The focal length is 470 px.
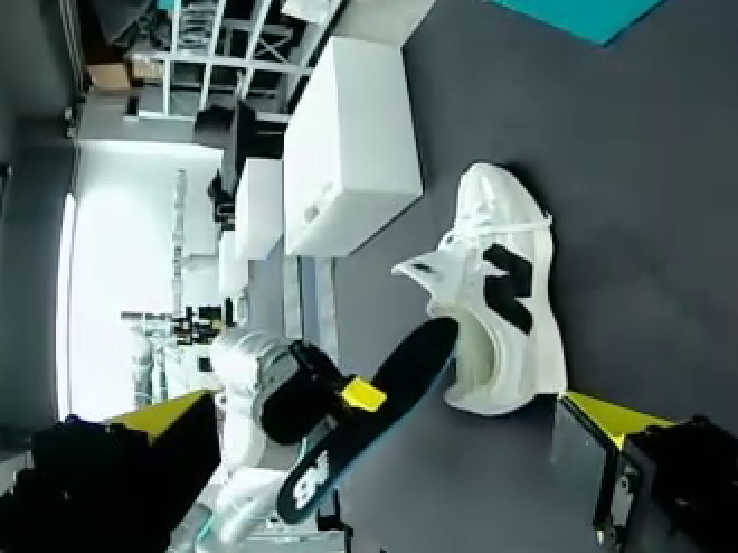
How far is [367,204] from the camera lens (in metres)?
0.772

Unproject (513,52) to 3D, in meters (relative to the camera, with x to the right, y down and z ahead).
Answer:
(0.183, -0.281, 0.527)

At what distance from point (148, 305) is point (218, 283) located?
0.896 metres

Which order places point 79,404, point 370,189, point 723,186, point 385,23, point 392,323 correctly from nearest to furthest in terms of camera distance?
point 723,186 → point 370,189 → point 392,323 → point 385,23 → point 79,404

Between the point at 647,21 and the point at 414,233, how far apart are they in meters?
0.508

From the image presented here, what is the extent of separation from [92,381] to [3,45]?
3.475 metres

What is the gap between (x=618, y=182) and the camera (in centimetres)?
39.6

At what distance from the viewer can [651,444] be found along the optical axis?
0.224ft

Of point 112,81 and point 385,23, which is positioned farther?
point 112,81

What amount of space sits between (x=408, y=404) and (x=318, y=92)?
2.138 feet

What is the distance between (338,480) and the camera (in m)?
0.391

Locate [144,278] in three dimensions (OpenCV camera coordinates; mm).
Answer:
(-2409, 68, 4642)

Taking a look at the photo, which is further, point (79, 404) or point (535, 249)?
point (79, 404)

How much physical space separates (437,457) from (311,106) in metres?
0.696

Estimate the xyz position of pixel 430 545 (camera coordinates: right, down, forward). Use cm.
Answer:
(10.1, 47.3, 72.3)

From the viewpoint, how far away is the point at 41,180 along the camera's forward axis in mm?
4293

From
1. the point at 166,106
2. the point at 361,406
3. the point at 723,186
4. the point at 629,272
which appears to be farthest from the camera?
the point at 166,106

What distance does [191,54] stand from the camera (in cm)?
368.0

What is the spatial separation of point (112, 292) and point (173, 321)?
3.323 meters

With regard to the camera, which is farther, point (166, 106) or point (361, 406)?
point (166, 106)

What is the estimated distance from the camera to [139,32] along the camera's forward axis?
3.269 metres

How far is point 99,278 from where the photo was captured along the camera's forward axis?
4469 mm

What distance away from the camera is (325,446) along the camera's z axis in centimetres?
42.4
